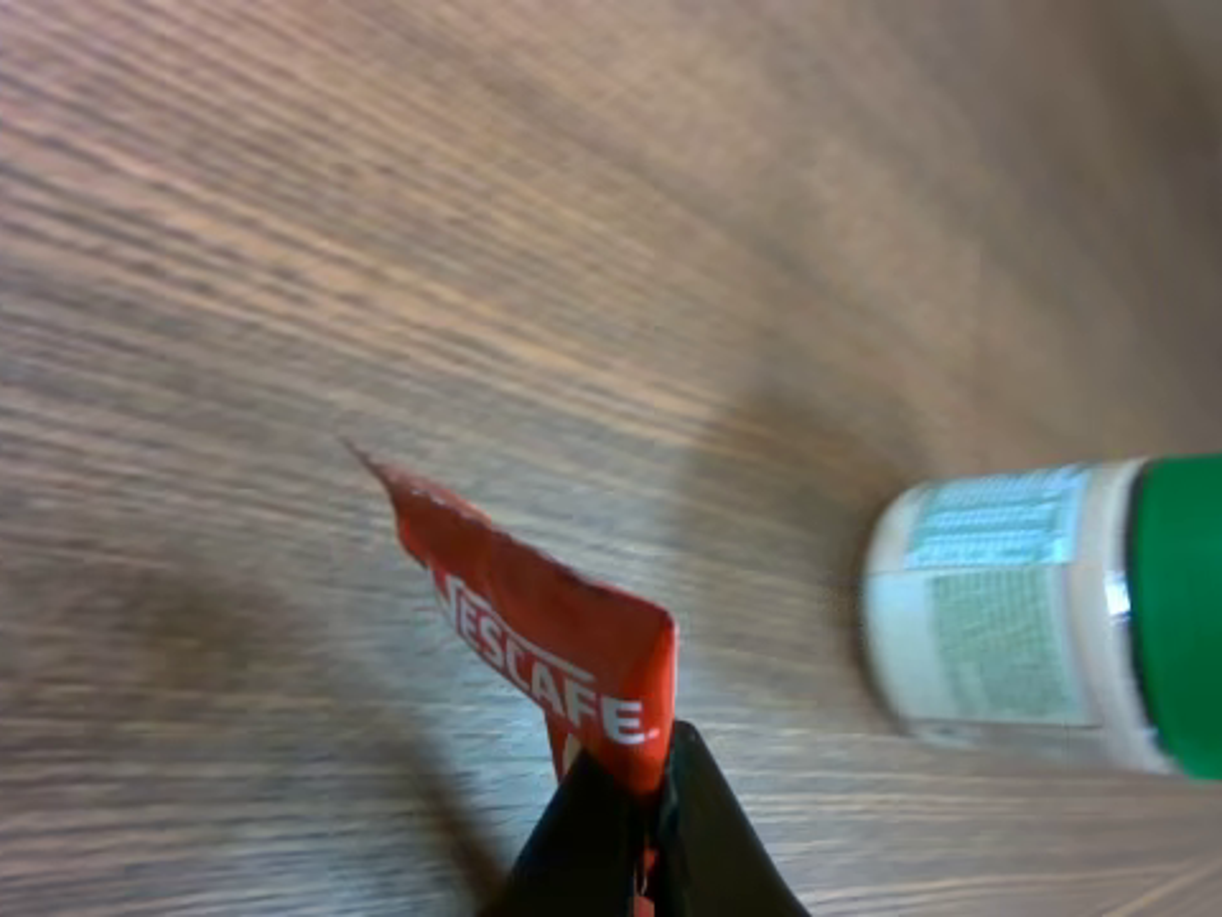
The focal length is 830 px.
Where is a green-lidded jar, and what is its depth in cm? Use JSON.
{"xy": [1103, 622], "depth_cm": 15.7}
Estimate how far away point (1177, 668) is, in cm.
14.9
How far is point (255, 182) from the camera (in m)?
0.11
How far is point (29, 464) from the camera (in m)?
0.09
